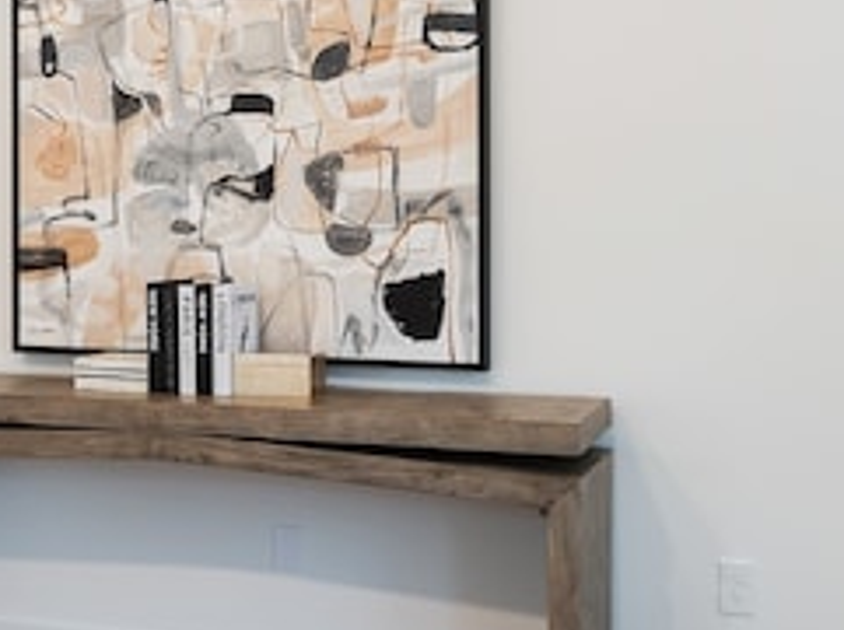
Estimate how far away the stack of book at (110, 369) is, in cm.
292.4
